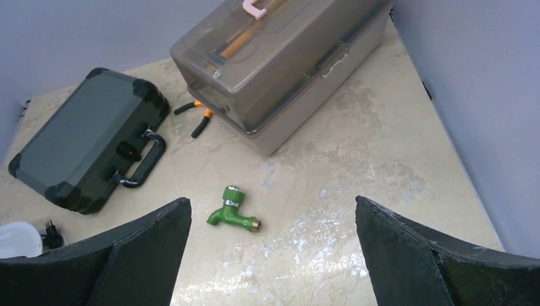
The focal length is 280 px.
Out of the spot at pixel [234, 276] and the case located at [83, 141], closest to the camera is the spot at pixel [234, 276].
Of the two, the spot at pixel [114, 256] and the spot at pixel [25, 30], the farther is the spot at pixel [25, 30].
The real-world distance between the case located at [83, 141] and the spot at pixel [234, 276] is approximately 0.429 m.
